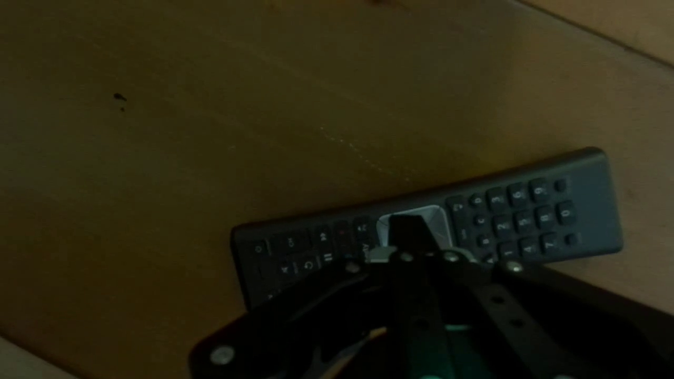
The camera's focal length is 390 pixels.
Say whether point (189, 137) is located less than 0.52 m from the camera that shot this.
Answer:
Yes
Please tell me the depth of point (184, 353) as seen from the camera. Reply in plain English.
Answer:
Point (184, 353) lies at roughly 0.238 m from the camera.
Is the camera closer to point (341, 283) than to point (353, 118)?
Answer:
Yes
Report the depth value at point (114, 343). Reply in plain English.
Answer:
The depth of point (114, 343) is 0.243 m.
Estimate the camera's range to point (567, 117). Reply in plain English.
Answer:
The distance from the camera to point (567, 117) is 0.200 m.
